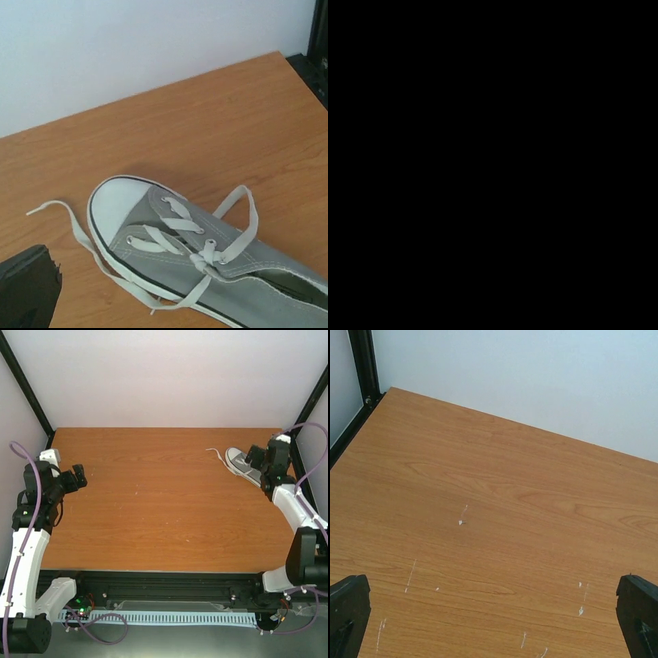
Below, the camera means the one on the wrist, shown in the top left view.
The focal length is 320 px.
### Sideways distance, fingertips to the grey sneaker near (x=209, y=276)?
right 0.3 cm

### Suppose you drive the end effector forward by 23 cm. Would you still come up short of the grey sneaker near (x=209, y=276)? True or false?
false

